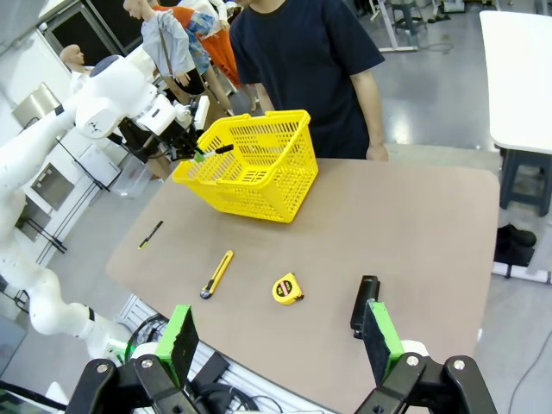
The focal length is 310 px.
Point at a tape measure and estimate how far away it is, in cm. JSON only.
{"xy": [286, 291], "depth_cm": 65.2}
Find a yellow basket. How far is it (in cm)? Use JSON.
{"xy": [263, 185], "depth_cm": 64.2}
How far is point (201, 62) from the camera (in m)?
2.246
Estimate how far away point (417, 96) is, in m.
2.324
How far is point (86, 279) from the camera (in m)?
2.708
